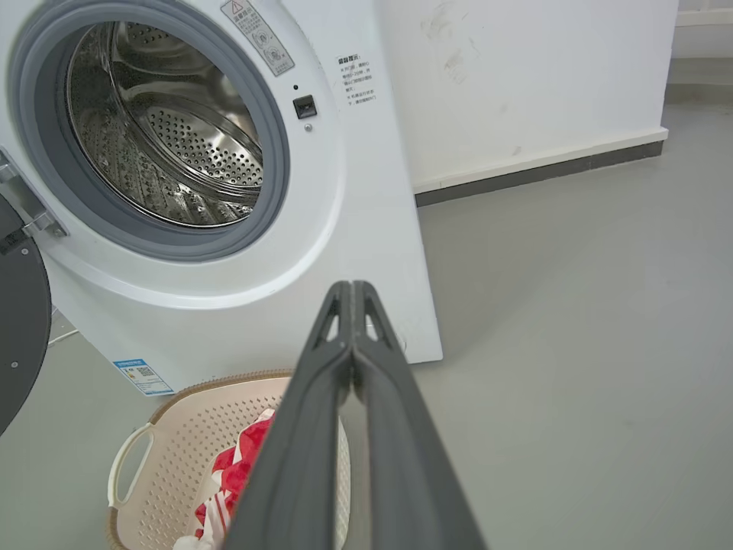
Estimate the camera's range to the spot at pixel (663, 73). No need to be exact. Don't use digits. Thirty-six inches
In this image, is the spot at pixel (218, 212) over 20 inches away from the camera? Yes
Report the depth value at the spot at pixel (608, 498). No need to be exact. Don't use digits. Nineteen inches
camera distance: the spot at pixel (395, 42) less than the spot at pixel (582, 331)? No
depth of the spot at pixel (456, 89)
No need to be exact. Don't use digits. Thirty-seven inches
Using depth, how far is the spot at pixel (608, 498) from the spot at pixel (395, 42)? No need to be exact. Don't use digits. Thirty-seven inches
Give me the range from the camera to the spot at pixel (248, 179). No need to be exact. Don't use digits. Thirty-four inches
